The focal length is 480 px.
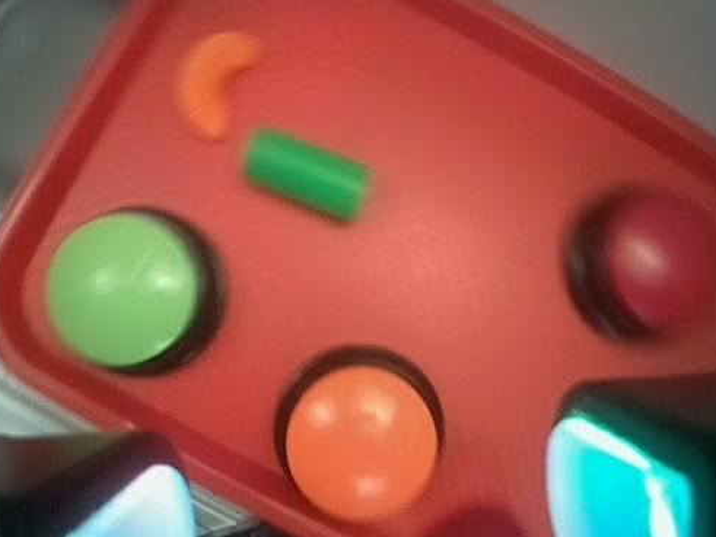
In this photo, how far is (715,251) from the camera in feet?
0.80

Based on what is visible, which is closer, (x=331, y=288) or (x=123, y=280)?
(x=123, y=280)

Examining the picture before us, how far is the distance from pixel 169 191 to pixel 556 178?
0.21m

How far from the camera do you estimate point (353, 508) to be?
0.22 metres

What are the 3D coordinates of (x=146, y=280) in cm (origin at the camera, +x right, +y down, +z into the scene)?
(-9.6, 0.6, 21.9)

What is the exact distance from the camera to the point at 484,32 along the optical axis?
0.885ft

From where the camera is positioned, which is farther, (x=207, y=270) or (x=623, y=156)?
(x=623, y=156)

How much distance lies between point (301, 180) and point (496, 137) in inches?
4.53

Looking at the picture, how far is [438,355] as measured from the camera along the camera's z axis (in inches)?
10.11

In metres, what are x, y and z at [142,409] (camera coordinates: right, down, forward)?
(-0.111, 0.072, 0.245)

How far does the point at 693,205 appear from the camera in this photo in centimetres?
24.8

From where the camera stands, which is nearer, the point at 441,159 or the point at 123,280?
the point at 123,280

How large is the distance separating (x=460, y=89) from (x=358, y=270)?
4.66 inches

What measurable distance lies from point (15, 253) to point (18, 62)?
0.364 ft

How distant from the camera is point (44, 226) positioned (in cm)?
24.8

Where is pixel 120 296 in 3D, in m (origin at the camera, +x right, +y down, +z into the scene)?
(-0.108, 0.013, 0.219)

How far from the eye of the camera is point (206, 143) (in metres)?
0.26

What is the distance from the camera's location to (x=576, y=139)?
0.899 feet

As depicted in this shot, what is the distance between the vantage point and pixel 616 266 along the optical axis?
0.794 ft

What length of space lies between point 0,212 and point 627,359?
0.36 metres

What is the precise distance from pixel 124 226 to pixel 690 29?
0.34m
